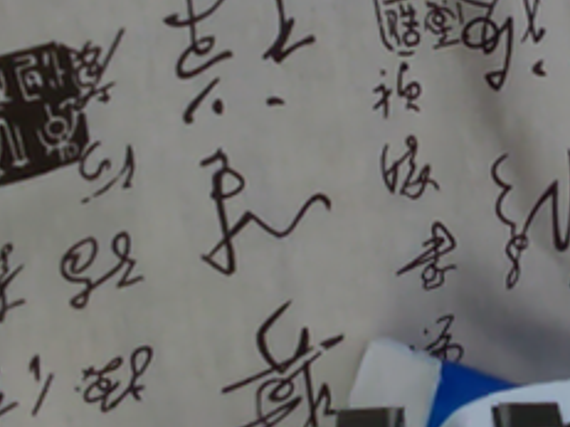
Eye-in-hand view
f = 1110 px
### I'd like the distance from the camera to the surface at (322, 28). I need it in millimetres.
315 millimetres

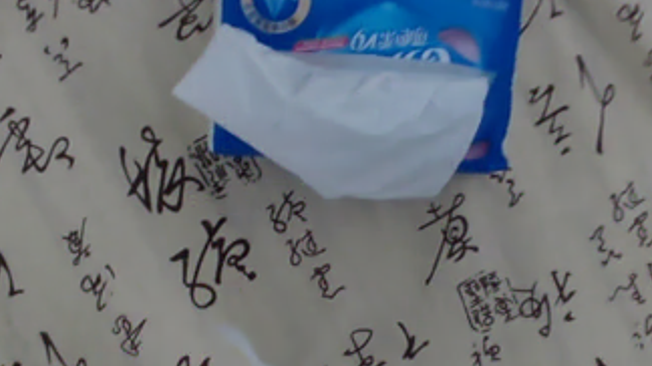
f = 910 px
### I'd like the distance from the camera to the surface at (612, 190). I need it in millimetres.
469 millimetres

